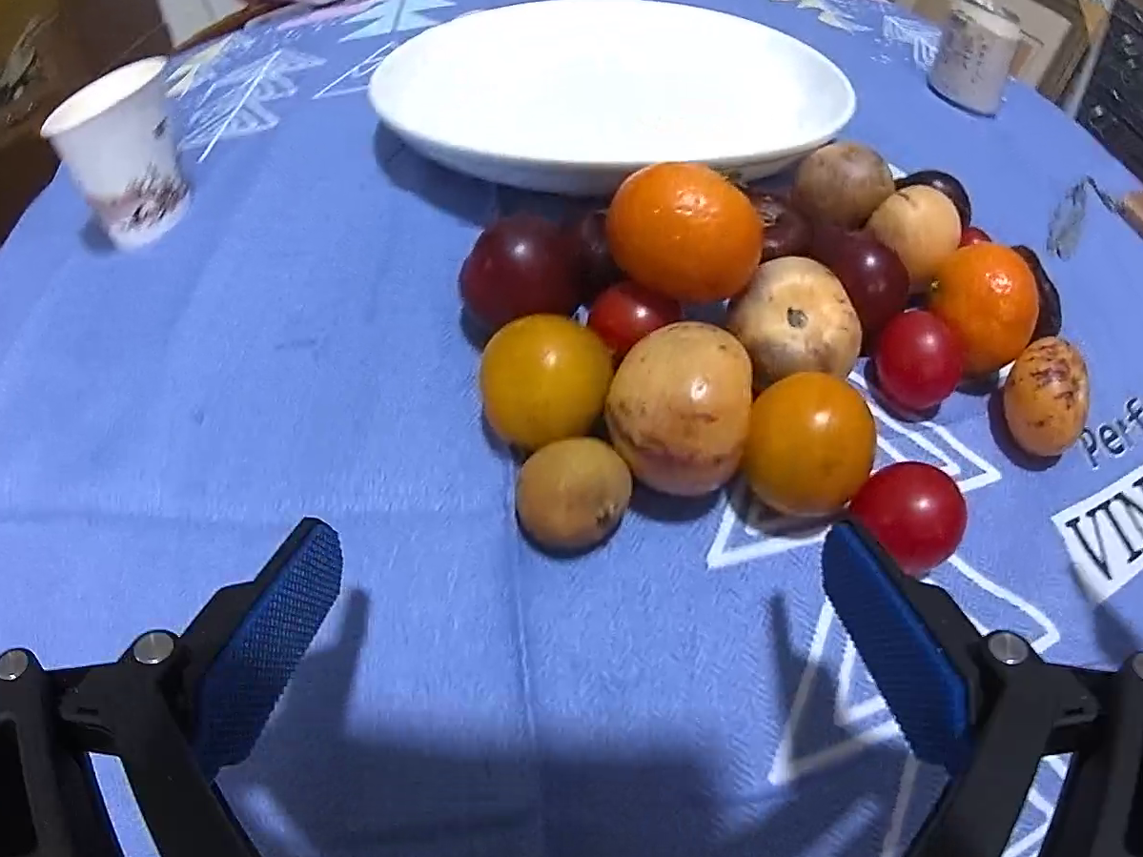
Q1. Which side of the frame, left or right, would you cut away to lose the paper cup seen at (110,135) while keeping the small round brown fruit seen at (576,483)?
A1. left

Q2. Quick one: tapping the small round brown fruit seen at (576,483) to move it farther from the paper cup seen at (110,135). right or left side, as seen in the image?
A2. left

